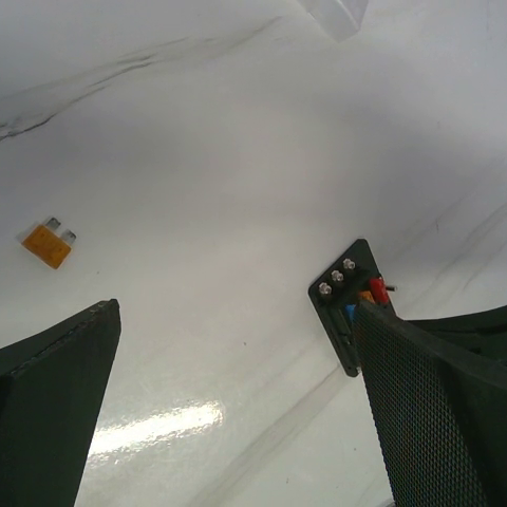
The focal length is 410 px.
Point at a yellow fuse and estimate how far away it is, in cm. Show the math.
Location: (51, 247)
Edge pixels: (35, 228), (66, 255)
Apparent span = √((66 - 35)² + (255 - 228)²) = 41 px
Actual span ≈ 1.8 cm
Depth = focal length × actual span / apparent span = 410 × 1.8 / 41 = 18.0 cm
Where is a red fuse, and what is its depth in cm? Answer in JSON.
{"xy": [377, 287], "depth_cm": 29.3}
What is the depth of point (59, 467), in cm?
10.7
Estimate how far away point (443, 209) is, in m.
0.389
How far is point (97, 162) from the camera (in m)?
0.206
